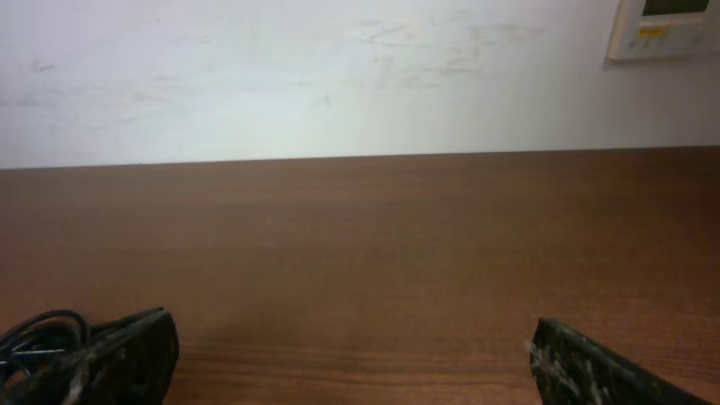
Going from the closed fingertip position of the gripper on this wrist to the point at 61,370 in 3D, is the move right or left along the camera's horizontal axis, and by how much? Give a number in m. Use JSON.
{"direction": "left", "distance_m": 0.051}

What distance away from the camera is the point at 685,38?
20.06 inches

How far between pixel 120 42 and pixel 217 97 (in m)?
0.16

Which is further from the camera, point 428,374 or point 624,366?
point 428,374

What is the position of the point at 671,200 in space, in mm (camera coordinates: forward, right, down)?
(452, 393, -1)

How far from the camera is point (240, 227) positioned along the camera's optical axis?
453 mm

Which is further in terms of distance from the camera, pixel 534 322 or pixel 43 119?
pixel 43 119

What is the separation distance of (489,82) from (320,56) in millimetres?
263

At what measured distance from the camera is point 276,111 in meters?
0.60

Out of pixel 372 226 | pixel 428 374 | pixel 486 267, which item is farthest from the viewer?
pixel 372 226

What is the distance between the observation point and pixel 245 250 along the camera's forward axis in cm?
41.2

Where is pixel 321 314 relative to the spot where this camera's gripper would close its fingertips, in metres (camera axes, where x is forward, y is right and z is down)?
(0.229, -0.031, 0.065)

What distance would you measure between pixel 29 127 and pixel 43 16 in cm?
20.1

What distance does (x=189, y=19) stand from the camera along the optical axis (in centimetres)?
53.5

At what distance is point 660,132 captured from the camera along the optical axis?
0.58 metres

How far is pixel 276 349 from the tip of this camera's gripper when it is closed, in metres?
0.23

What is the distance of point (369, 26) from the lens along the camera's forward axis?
1.733 ft

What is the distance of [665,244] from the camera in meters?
0.38

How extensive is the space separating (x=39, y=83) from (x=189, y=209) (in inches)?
14.44

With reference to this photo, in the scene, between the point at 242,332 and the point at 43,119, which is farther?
the point at 43,119

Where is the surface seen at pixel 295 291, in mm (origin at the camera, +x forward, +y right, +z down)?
(350, -59, 87)

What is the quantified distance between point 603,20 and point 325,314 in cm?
54.9

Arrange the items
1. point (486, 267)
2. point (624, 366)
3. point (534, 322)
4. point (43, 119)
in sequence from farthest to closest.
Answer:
point (43, 119), point (486, 267), point (534, 322), point (624, 366)

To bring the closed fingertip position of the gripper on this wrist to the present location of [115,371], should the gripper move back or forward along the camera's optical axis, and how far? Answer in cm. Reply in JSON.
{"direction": "back", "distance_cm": 2.3}

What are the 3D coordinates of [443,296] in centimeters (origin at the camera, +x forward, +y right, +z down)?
(33.4, 8.0, 8.7)

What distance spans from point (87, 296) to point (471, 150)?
0.56 metres

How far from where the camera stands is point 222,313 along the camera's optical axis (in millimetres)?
332
